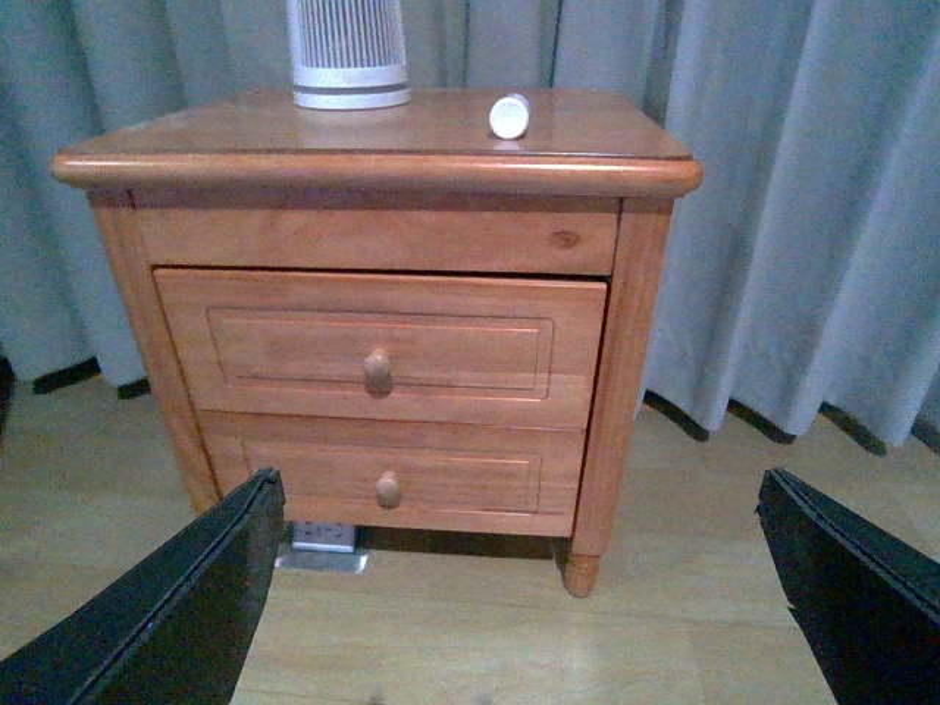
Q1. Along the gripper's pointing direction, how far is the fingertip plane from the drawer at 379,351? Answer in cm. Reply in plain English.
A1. Roughly 37.5 centimeters ahead of the tips.

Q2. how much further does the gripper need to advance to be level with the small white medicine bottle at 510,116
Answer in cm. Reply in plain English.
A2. Estimated 42.0 centimeters.

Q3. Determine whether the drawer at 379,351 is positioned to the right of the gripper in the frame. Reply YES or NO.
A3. NO

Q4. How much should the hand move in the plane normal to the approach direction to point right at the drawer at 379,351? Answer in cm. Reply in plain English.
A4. Shift 8.9 centimeters left and 18.3 centimeters down.

